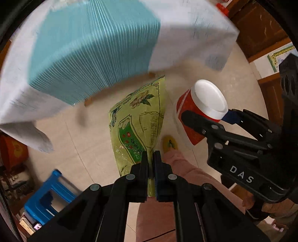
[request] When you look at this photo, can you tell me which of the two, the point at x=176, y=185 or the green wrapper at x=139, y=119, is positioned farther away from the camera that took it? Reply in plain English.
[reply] The green wrapper at x=139, y=119 is farther.
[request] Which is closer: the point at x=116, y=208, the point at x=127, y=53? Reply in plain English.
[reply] The point at x=116, y=208 is nearer the lens.
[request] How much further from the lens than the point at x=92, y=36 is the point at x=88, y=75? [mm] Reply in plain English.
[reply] Approximately 81 millimetres.
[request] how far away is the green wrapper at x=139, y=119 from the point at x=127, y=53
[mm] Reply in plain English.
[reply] Estimated: 145 millimetres.
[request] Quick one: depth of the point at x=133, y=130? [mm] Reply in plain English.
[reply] Around 110 millimetres.
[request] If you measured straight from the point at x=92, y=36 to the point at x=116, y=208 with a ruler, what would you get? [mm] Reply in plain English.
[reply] It comes to 185 millimetres.
